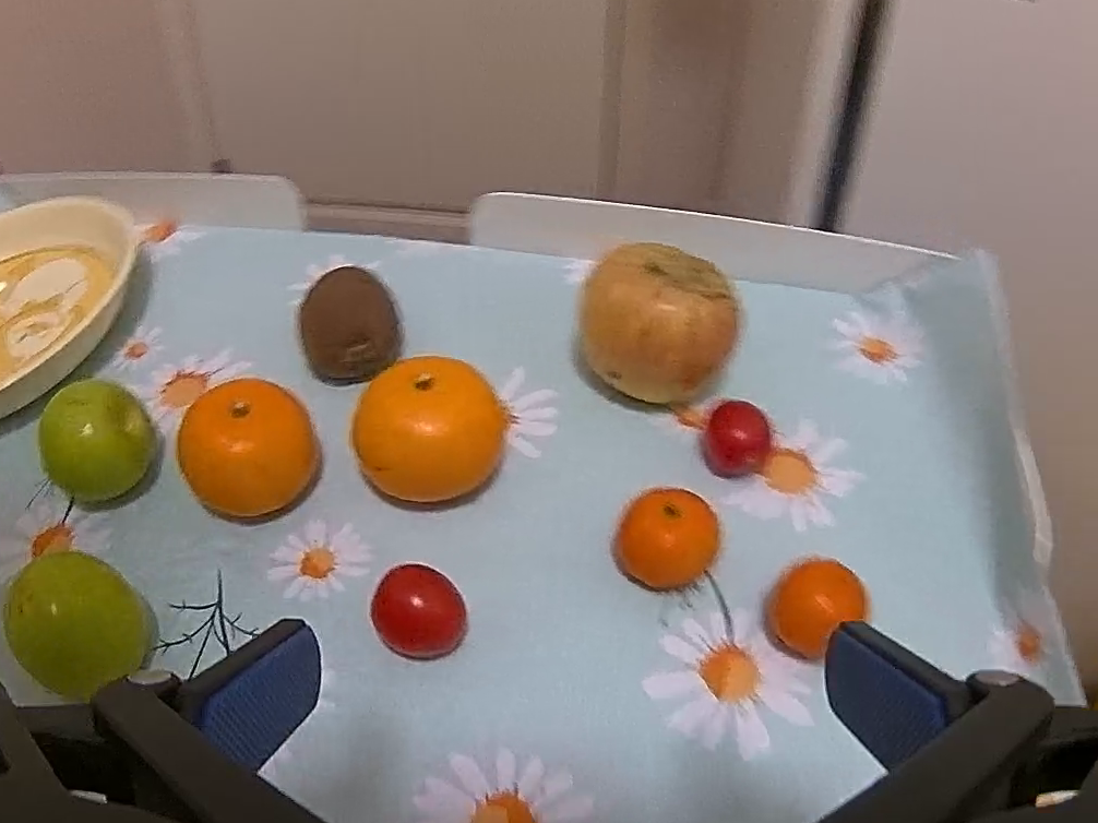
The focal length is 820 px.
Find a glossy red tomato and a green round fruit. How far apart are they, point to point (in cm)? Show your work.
Glossy red tomato: pixel (415, 610), depth ≈ 26.4 cm
Green round fruit: pixel (75, 620), depth ≈ 23.1 cm
Offset across the image ≈ 11.3 cm
Depth offset = 26.4 - 23.1 = 3.3 cm
Straight-line distance = √(offset across the image² + depth offset²) = √(11.3² + 3.3²) = 11.8 cm
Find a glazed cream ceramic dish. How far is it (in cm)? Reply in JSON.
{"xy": [14, 299], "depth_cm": 40.9}
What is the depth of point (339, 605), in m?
0.291
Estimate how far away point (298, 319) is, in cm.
37.1
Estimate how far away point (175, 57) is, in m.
1.252
